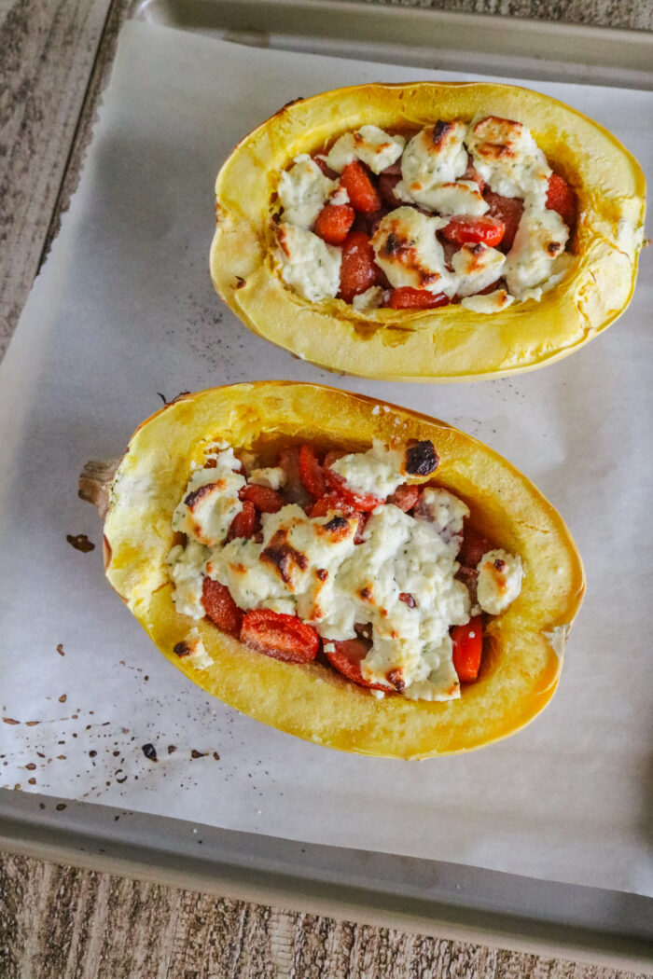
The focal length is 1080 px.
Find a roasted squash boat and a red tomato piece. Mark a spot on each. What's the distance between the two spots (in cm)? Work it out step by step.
Roasted squash boat: pixel (342, 566), depth ≈ 43.6 cm
Red tomato piece: pixel (279, 635), depth ≈ 43.5 cm
Offset in the image plane ≈ 3.8 cm
Depth offset = 43.6 − 43.5 = 0.1 cm
Distance = √(offset in the image plane² + depth offset²) = √(3.8² + 0.1²) = 3.8 cm
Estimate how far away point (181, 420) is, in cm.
44.1
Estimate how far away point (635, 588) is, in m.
0.507
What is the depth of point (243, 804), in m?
0.504
